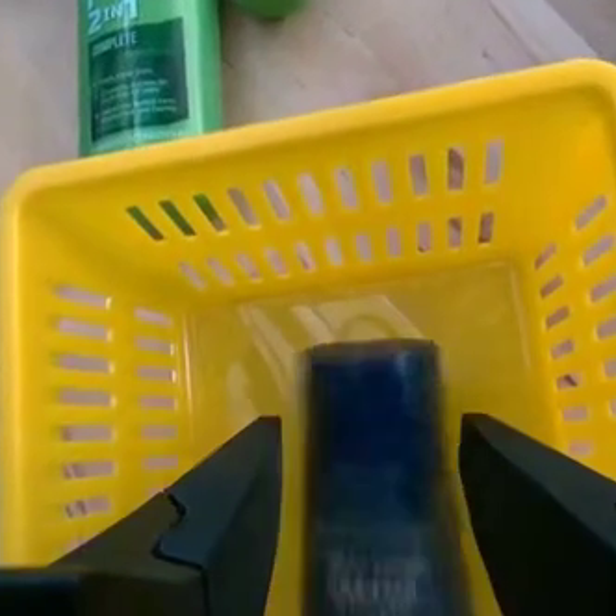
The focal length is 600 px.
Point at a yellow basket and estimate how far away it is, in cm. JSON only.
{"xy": [357, 277], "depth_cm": 15.1}
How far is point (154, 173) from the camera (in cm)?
10.8
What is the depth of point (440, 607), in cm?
9.8
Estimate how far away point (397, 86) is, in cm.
16.5
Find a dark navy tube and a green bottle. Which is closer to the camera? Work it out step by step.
Dark navy tube: at (372, 500), depth ≈ 10.5 cm
Green bottle: at (145, 73), depth ≈ 15.1 cm
Comparison: 10.5 < 15.1
Closer: dark navy tube
